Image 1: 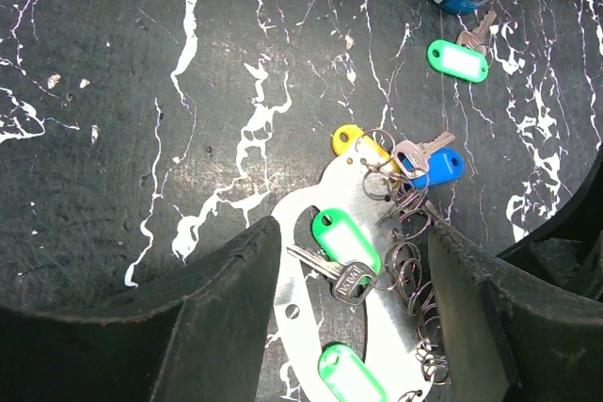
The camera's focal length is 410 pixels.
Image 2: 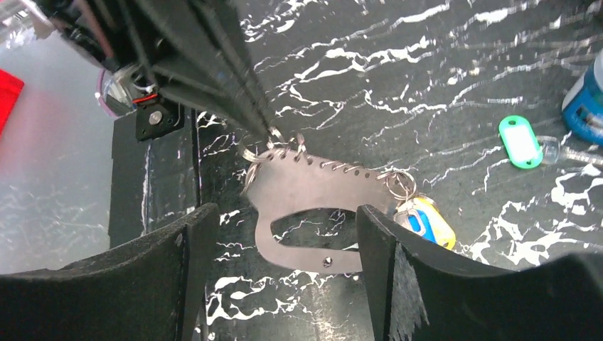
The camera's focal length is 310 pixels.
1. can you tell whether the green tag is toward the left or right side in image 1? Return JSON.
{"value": "right"}
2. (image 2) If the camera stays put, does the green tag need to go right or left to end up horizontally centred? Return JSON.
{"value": "left"}
